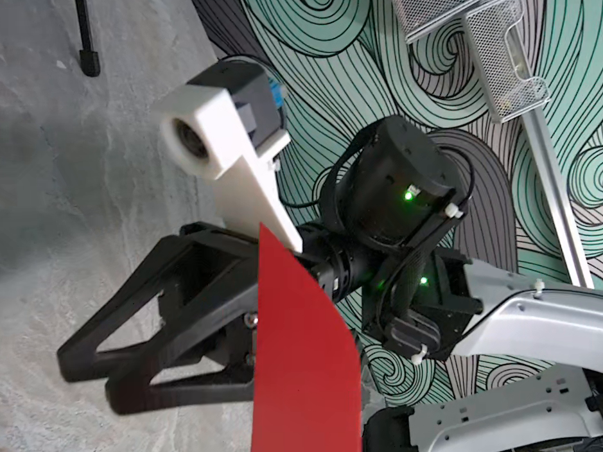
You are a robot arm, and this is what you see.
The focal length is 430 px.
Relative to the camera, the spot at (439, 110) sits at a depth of six hundred ninety millimetres.
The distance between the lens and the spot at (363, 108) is seven hundred thirty millimetres.
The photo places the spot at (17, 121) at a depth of three hundred eighty millimetres.
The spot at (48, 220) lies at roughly three hundred sixty-seven millimetres from the camera.
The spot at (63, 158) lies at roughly four hundred three millimetres from the camera.
